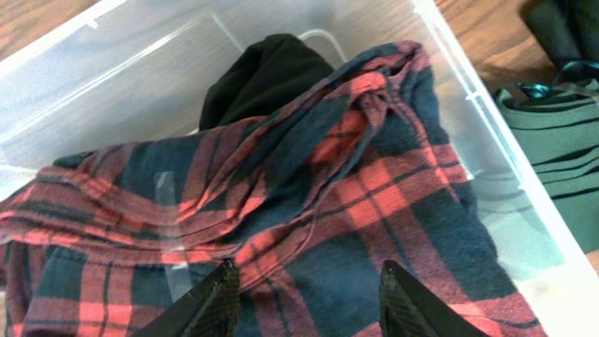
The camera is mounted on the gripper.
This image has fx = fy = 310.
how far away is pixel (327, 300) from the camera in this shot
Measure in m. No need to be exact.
0.15 m
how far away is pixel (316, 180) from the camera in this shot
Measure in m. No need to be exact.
0.16 m
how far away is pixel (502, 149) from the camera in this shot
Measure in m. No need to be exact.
0.14 m
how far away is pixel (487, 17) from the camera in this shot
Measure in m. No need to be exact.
0.27 m
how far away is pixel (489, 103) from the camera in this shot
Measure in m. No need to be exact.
0.14 m
